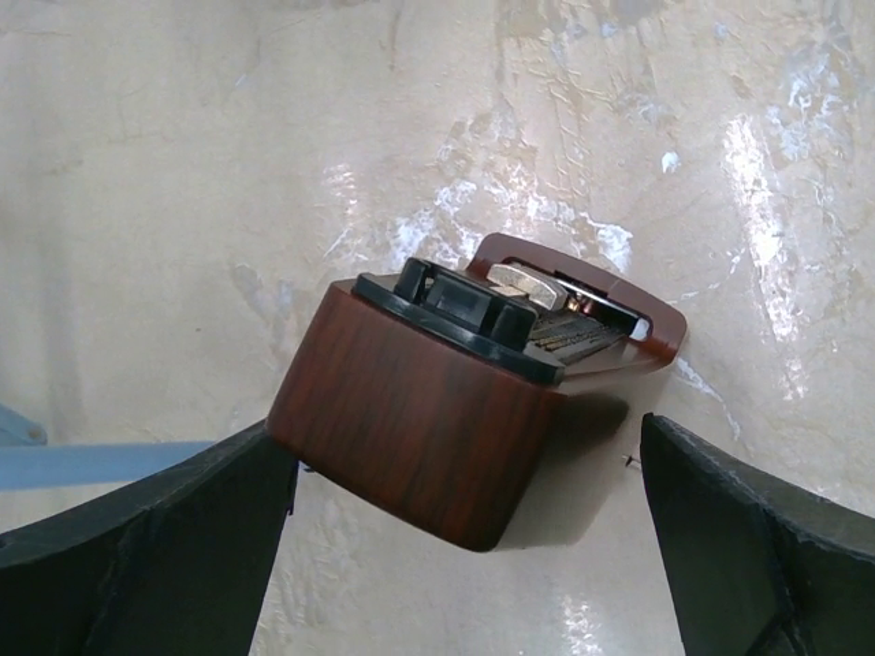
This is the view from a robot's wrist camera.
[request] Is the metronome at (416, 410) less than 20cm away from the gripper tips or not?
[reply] Yes
